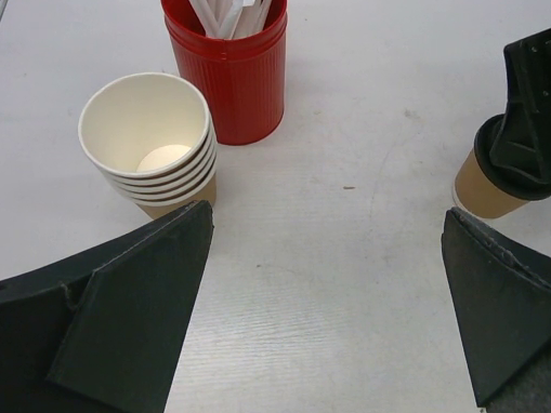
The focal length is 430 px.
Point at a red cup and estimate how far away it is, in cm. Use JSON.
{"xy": [237, 74], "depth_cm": 36.6}
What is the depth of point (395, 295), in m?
0.404
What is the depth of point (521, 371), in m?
0.083
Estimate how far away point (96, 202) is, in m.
0.411
